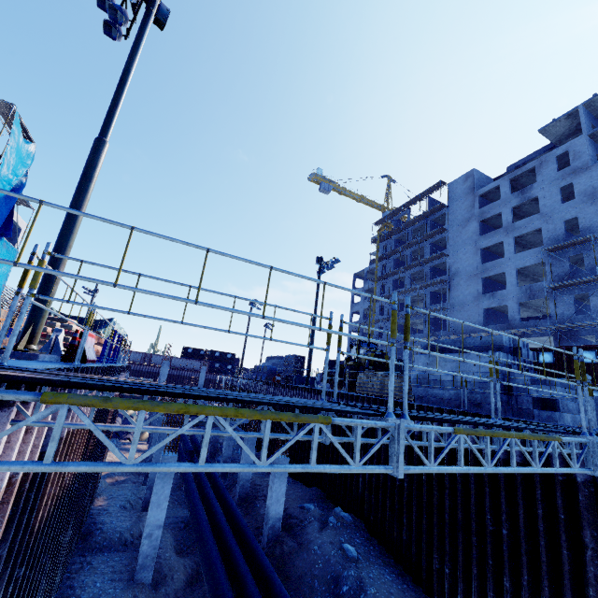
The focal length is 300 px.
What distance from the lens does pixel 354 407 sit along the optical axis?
148 inches

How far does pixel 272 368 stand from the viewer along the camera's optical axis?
107 ft

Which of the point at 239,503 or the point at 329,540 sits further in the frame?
the point at 239,503

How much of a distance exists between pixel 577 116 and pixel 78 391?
49.5 m

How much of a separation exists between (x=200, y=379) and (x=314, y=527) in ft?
101

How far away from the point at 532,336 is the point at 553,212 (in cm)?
1347

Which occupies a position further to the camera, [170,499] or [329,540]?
[170,499]

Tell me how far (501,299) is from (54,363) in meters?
40.4

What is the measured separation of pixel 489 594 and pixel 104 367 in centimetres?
1303

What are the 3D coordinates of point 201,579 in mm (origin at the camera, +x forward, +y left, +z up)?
(12336, 4028, -11584)

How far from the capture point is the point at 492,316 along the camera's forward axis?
124 ft

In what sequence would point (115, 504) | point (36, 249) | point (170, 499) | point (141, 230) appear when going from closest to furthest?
1. point (141, 230)
2. point (36, 249)
3. point (115, 504)
4. point (170, 499)

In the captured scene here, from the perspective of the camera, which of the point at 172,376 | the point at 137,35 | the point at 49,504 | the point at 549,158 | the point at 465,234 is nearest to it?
the point at 49,504

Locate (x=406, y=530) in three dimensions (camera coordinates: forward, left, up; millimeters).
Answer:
(12016, -4337, -9293)

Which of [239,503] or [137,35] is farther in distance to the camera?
[239,503]

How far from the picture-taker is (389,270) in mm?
54281

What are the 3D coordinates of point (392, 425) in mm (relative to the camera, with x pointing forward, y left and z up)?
(3191, -1002, -1351)

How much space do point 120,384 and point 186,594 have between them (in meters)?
14.4

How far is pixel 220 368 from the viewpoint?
225 feet

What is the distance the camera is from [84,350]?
7789 millimetres

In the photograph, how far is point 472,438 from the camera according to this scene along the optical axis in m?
10.5

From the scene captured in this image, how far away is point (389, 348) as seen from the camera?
1956 inches

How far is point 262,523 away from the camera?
15094 millimetres
